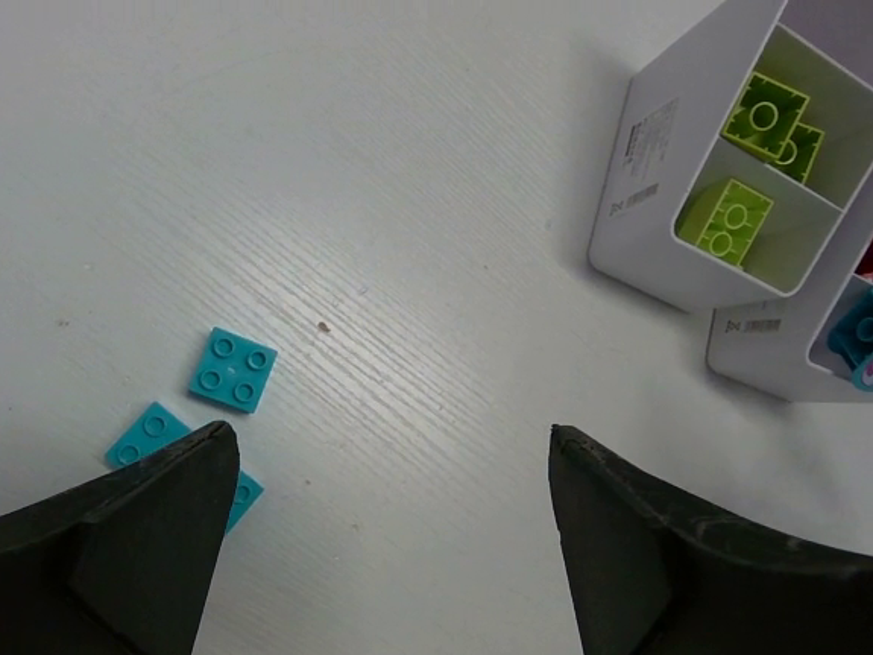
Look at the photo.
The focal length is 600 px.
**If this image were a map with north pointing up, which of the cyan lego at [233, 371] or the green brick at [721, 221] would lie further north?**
the green brick

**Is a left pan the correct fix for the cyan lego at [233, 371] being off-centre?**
yes

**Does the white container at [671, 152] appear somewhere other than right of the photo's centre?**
no

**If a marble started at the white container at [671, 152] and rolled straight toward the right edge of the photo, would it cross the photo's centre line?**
no

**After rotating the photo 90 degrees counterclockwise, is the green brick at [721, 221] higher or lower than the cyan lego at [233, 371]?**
higher

